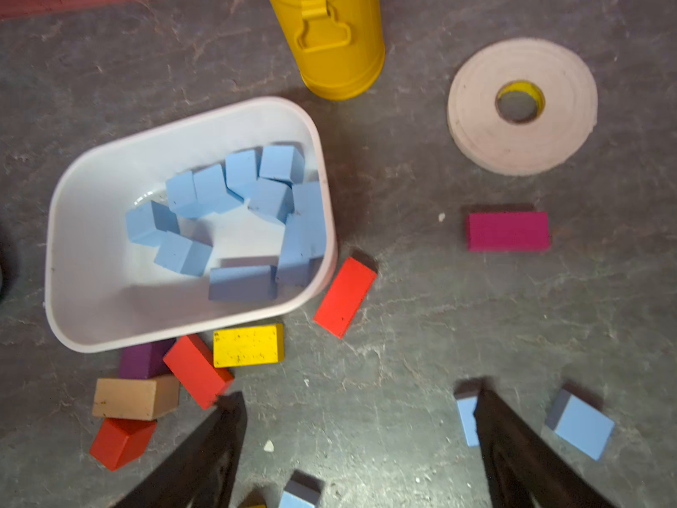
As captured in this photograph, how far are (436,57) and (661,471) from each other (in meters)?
0.36

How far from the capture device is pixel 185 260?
26.6cm

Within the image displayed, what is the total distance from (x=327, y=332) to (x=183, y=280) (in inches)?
6.04

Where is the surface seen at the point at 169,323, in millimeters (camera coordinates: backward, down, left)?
(-286, 62, 160)

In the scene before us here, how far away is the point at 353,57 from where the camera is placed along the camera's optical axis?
0.25m

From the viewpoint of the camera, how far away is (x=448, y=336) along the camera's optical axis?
234mm

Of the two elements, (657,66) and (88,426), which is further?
(88,426)

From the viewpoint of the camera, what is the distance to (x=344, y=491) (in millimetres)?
233

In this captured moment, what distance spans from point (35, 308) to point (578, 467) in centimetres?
53.0

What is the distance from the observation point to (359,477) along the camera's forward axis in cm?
23.2

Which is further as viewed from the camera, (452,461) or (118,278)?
(118,278)

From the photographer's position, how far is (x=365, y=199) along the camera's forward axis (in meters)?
0.27

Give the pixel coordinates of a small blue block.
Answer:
[466, 418]

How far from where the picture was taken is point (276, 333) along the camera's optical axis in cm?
25.2

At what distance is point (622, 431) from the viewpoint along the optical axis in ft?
0.65

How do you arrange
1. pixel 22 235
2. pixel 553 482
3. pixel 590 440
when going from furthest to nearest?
pixel 22 235, pixel 590 440, pixel 553 482

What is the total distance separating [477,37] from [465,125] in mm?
97

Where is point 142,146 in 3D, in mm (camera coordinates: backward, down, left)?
(-262, -89, 172)
